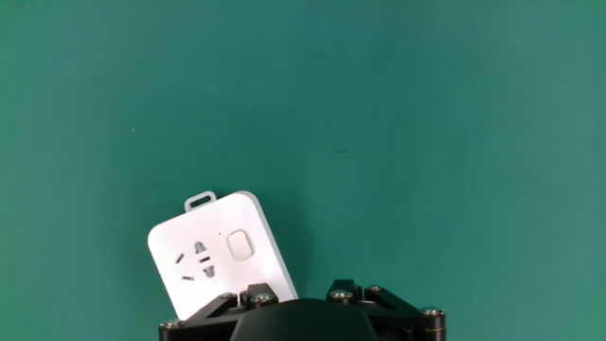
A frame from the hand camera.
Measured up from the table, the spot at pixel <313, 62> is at zero millimetres.
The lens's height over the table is three hundred four millimetres.
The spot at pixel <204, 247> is twenty-nine millimetres above the table.
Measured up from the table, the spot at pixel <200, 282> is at twenty-nine millimetres.
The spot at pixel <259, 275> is twenty-eight millimetres above the table.
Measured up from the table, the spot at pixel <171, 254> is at twenty-nine millimetres.
